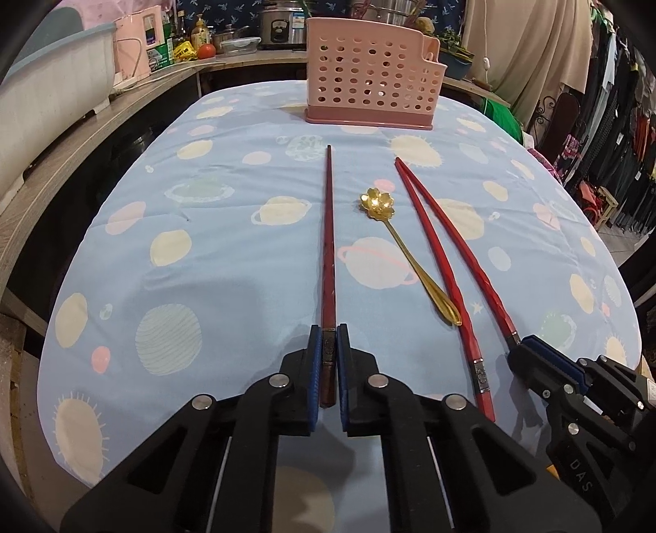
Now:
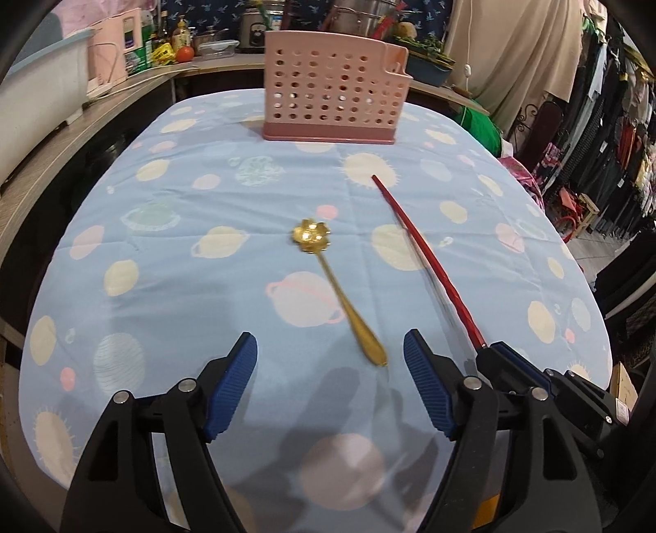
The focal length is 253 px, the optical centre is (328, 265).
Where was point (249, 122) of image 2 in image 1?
[289, 108]
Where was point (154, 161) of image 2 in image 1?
[195, 142]
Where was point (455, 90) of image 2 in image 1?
[475, 83]
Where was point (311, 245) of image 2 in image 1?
[380, 212]
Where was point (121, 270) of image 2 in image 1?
[170, 240]
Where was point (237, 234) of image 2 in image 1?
[299, 203]
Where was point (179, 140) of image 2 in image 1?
[218, 124]
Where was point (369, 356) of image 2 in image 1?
[444, 315]
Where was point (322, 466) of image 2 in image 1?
hidden
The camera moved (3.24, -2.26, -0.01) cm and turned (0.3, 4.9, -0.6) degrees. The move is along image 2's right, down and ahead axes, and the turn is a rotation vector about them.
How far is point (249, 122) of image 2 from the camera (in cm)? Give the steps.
Same point in image 1: (289, 108)
Lens distortion: too large to triangulate
Estimated depth ≈ 31.7 cm
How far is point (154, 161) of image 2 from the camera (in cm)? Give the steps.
Same point in image 1: (195, 142)
Lens distortion: too large to triangulate
Estimated depth ≈ 23.8 cm
